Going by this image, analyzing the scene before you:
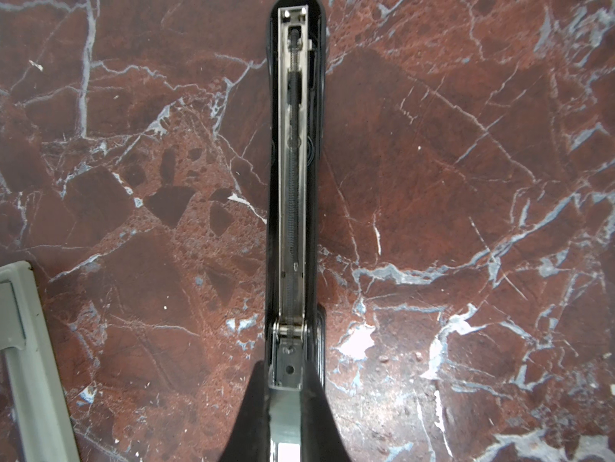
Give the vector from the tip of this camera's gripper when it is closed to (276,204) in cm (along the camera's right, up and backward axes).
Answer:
(-0.7, 6.2, -2.5)

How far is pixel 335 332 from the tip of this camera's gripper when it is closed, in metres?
0.054

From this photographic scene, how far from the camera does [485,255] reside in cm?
13.6

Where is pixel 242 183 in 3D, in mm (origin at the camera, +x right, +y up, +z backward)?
(-38, 25, -146)

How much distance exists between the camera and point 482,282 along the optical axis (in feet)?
0.449

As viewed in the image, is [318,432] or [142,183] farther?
[142,183]

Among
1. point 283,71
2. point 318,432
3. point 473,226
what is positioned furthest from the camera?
point 473,226

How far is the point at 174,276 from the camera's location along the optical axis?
150 millimetres

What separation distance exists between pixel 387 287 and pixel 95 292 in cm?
17.8

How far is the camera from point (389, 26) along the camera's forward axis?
13.8 cm

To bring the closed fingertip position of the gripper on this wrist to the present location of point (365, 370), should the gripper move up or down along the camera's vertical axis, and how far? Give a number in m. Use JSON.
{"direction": "down", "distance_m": 0.019}

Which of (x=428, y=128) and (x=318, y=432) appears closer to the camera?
(x=318, y=432)

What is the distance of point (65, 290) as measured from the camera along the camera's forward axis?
15.7cm

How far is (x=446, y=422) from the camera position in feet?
0.457

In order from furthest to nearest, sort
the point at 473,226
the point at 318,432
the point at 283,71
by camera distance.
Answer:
the point at 473,226 > the point at 283,71 > the point at 318,432

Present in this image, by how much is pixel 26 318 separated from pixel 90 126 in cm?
12.1

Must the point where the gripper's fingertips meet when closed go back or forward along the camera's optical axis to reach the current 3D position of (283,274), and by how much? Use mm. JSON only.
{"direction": "forward", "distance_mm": 26}

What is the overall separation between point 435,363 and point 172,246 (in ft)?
0.516

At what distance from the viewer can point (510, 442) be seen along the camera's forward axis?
137mm

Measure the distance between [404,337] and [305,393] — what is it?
0.269 feet

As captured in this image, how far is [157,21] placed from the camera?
14.8cm

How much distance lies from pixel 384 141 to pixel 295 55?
0.194ft

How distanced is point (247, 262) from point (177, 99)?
100 mm

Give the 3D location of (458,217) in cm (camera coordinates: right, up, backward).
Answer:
(7.5, 0.6, -13.7)

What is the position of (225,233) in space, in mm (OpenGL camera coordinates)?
(-48, -2, -147)

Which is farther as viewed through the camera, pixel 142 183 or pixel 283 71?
pixel 142 183

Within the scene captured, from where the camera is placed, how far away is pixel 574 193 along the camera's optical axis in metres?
0.133
